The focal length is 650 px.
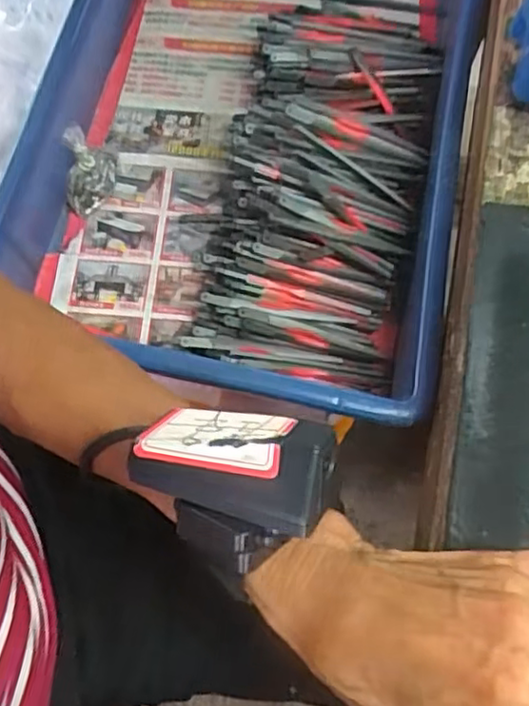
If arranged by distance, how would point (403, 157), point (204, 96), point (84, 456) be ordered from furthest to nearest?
point (204, 96)
point (403, 157)
point (84, 456)

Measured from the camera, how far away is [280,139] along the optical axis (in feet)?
1.390

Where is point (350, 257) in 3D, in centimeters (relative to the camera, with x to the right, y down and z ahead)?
(5.6, -6.2, 41.8)

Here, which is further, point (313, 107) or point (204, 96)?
point (204, 96)

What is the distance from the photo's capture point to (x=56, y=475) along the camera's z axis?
0.381 m

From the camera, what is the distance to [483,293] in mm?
325

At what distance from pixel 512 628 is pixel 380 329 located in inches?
9.87

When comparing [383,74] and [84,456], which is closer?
[84,456]

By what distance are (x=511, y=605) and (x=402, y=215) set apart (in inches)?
11.37

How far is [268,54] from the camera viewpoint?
454 mm

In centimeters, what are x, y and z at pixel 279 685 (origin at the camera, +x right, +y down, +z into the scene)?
(1.0, 22.2, 43.8)

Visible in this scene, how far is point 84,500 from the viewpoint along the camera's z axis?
15.35 inches

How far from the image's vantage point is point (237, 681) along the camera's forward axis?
43.6 cm

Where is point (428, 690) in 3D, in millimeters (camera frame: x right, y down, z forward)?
(50, 103, 201)

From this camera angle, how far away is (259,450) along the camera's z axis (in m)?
0.206

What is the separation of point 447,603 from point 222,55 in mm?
439

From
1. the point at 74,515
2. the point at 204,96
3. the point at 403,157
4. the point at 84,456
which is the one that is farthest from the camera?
the point at 204,96

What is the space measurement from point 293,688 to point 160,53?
476 millimetres

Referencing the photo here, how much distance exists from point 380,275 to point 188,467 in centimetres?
24.9

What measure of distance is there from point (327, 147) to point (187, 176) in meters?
0.111

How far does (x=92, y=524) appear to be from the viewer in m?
0.396

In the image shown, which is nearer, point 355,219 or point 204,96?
point 355,219

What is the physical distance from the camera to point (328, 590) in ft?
0.741
